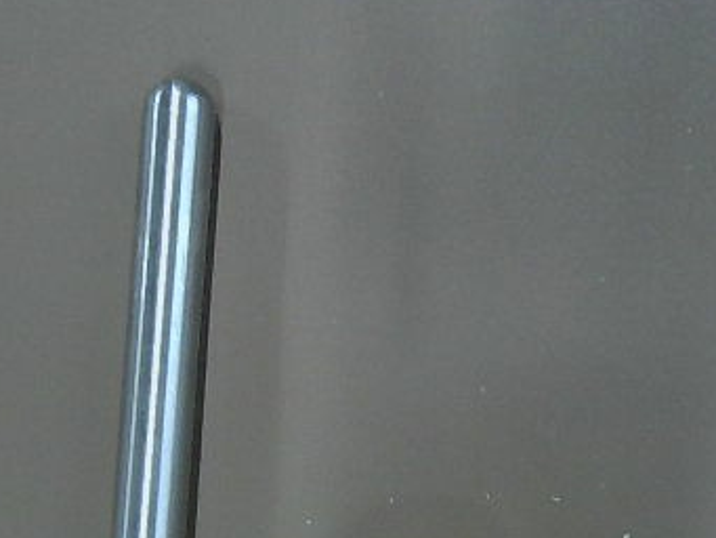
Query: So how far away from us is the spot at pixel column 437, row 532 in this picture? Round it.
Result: approximately 0.32 m
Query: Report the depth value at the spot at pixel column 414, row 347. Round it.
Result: approximately 0.33 m
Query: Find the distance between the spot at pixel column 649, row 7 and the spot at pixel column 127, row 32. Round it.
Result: approximately 0.19 m
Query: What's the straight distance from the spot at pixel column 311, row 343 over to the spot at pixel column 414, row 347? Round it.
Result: approximately 0.04 m
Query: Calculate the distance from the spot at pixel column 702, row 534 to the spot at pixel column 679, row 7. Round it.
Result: approximately 0.17 m
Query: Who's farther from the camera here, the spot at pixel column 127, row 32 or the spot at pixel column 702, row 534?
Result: the spot at pixel column 127, row 32
